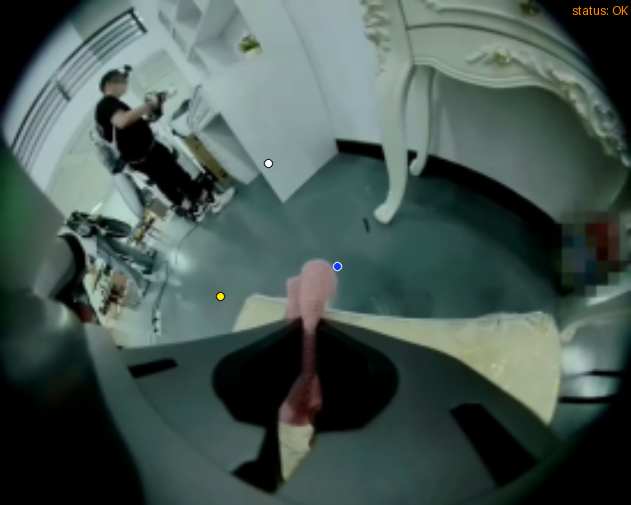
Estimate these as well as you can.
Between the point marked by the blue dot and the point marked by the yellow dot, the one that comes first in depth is the point marked by the blue dot.
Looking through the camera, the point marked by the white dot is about 28 inches away.
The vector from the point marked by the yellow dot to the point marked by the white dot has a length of 31 inches.
